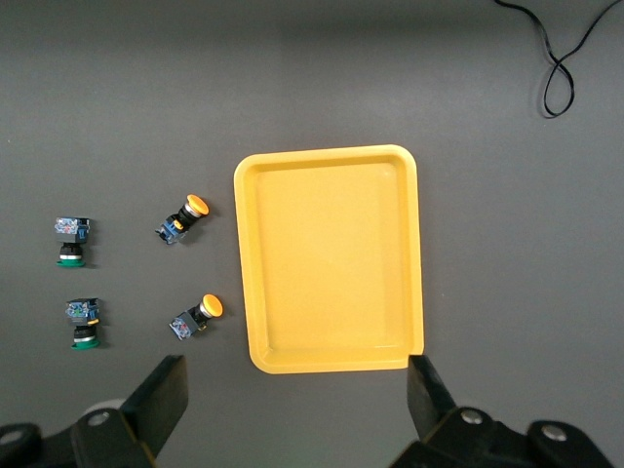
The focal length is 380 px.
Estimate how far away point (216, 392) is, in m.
0.616
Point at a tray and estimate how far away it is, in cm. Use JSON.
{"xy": [328, 216], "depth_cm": 57.7}
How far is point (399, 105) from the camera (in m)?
0.556
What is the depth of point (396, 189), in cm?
56.8
